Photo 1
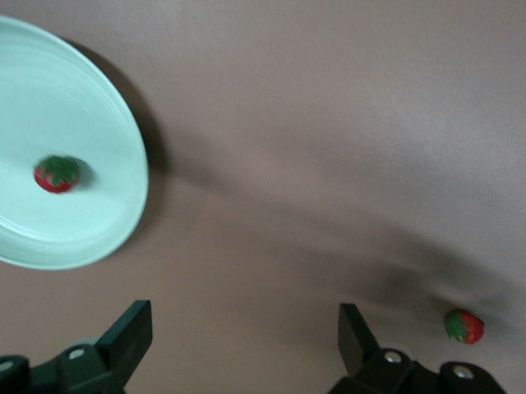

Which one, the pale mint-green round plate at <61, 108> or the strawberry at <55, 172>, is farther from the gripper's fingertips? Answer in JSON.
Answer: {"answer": "pale mint-green round plate"}
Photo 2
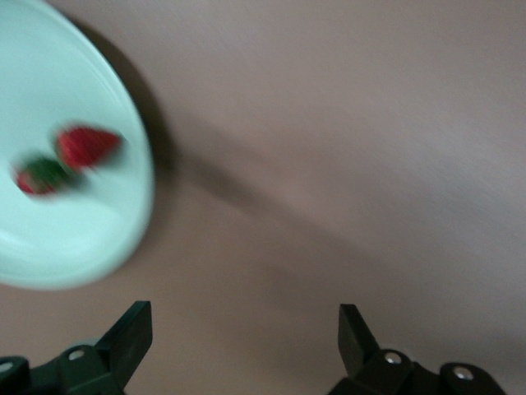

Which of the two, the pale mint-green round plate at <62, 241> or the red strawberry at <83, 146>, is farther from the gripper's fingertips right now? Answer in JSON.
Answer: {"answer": "pale mint-green round plate"}
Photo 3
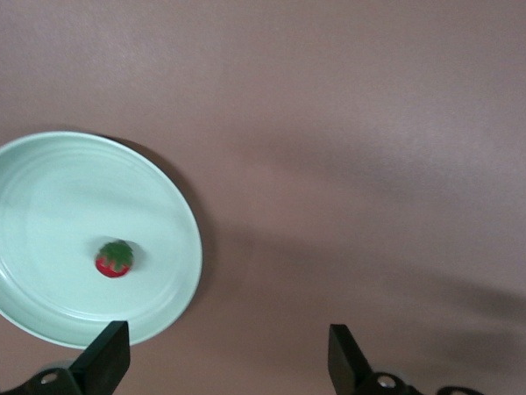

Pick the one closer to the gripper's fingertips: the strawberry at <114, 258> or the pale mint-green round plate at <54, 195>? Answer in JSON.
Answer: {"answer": "strawberry"}
